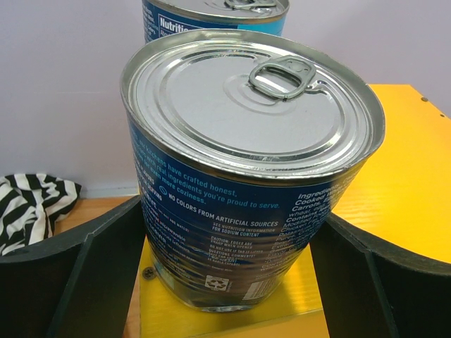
(1) To push the silver-topped blue-labelled can at (166, 17) closer to the Progresso Chicken Noodle can at (254, 129), which way in the camera image should the gripper shove it, left or right?
Solution: right
(2) Suppose you tipped the photo onto its side so its top edge faced right. Which of the Progresso Chicken Noodle can at (254, 129) or the silver-topped blue-labelled can at (166, 17) would sit nearer the left edge?
Solution: the Progresso Chicken Noodle can
(3) If the two objects were actually the same size, which would look bigger in the image, the silver-topped blue-labelled can at (166, 17) or the Progresso Chicken Noodle can at (254, 129)?
Solution: the Progresso Chicken Noodle can
(4) If you cut the photo vertically between the Progresso Chicken Noodle can at (254, 129) and the silver-topped blue-labelled can at (166, 17), would the silver-topped blue-labelled can at (166, 17) be on the right-hand piece?
Solution: no
(5) First claim: the silver-topped blue-labelled can at (166, 17) is nearer the camera than the Progresso Chicken Noodle can at (254, 129). Second claim: the Progresso Chicken Noodle can at (254, 129) is nearer the camera than the silver-topped blue-labelled can at (166, 17). Which is true, the second claim or the first claim?
Solution: the second claim
